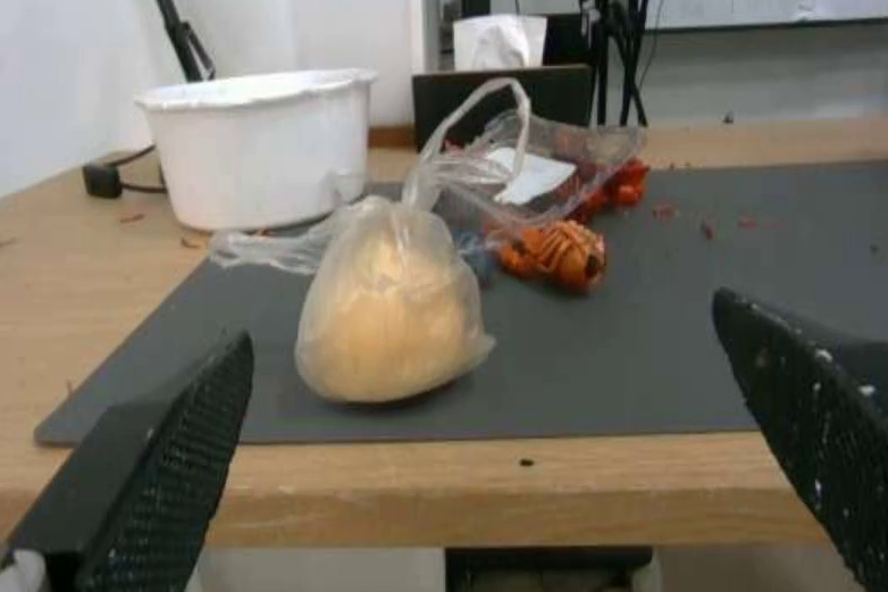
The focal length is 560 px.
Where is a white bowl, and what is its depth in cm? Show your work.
Pixel: (261, 151)
Endpoints: (161, 163), (366, 138)
Size in the image = sqrt((366 - 161)^2 + (163 - 138)^2) = 207 px
Real size: about 18.3 cm
Distance from the camera = focal length * real size / size in the image = 560 * 18.3 / 207 = 49.5 cm
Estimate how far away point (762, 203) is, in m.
0.495
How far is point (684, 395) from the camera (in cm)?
26.0
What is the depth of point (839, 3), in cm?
235.3
